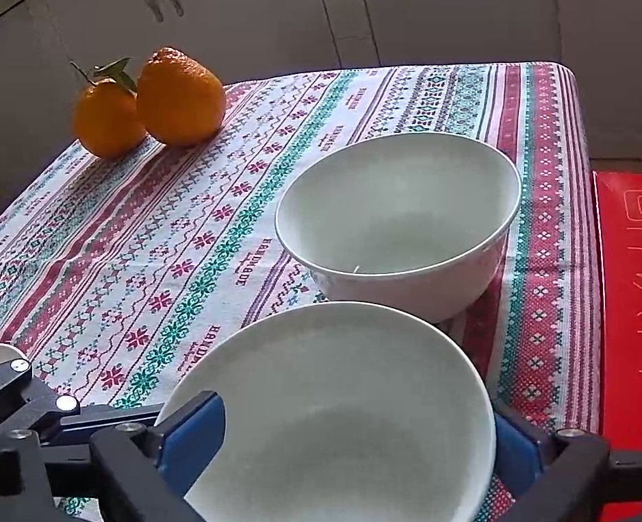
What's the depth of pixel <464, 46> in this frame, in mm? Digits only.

938

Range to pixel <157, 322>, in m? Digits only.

0.285

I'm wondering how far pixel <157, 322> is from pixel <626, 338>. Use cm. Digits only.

25.0

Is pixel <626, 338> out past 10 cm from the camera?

Yes

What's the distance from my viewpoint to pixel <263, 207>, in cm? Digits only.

34.2

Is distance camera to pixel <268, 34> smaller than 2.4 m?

Yes

